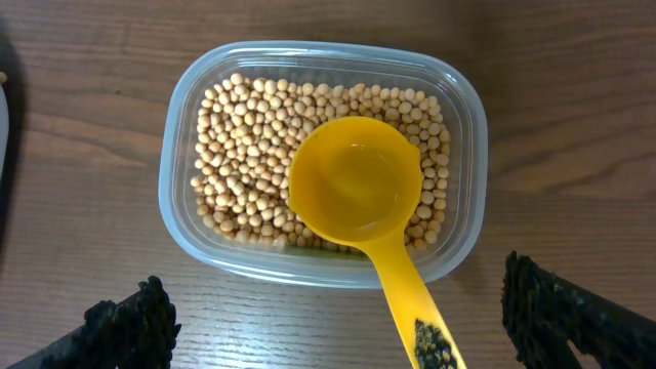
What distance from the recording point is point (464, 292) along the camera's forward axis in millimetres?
225

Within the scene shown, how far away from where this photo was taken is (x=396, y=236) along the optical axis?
156 mm

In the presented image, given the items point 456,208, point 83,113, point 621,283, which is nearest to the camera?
point 456,208

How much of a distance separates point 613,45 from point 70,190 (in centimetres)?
40.8

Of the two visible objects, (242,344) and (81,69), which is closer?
(242,344)

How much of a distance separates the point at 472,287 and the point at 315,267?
0.406ft

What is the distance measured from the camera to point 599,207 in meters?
0.227

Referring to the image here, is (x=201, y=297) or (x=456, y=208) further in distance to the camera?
(x=201, y=297)

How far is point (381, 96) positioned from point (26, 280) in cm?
27.8

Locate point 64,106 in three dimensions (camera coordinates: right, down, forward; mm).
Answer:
(-195, -57, 247)

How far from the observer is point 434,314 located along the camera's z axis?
148 mm

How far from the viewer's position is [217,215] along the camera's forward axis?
180 millimetres

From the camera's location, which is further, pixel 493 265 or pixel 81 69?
pixel 81 69

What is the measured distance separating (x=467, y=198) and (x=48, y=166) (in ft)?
0.940

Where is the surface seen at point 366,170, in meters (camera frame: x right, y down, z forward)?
(0.023, -0.007, 0.180)

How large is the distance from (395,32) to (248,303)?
221 mm

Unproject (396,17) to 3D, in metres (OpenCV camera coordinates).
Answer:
(0.053, -0.122, 0.244)

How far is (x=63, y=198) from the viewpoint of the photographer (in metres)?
0.241

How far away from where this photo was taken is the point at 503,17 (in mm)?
242

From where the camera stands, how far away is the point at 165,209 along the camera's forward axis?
0.541 ft

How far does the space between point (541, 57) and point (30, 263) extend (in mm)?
398

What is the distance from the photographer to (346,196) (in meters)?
0.180

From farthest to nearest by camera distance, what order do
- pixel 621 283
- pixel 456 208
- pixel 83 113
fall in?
pixel 83 113
pixel 621 283
pixel 456 208
